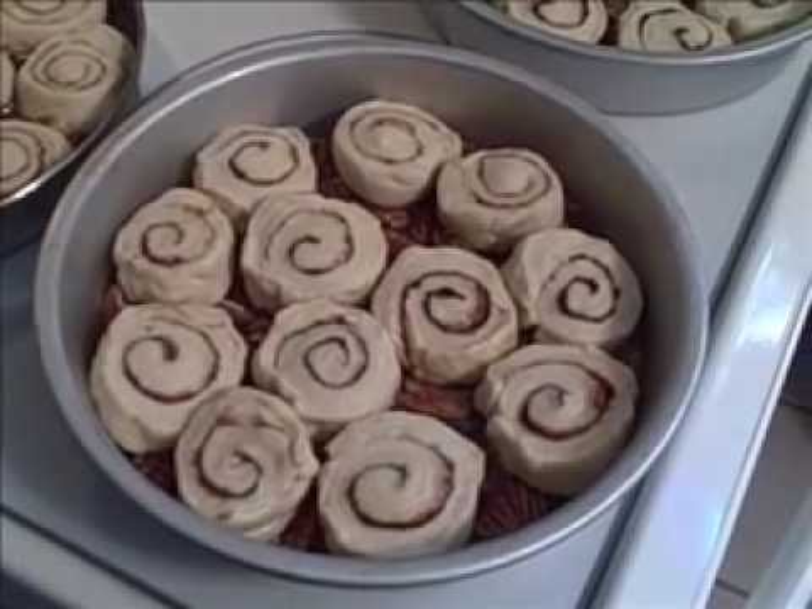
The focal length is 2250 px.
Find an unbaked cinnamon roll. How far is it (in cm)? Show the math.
Pixel: (400, 488)
Endpoints: (318, 504), (484, 469)
Apparent size = √((484 - 318)² + (504 - 469)²) = 170 px
True size ≈ 5.7 cm
Distance from the camera = focal length · true size / apparent size = 2250 · 5.7 / 170 = 75.4 cm
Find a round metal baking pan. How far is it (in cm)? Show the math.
Pixel: (315, 105)
Endpoints: (51, 222), (701, 283)
Apparent size = √((701 - 51)² + (283 - 222)²) = 653 px
True size ≈ 23.9 cm
Distance from the camera = focal length · true size / apparent size = 2250 · 23.9 / 653 = 82.4 cm
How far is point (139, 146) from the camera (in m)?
0.818
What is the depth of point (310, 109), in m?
0.872
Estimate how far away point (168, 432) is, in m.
0.769
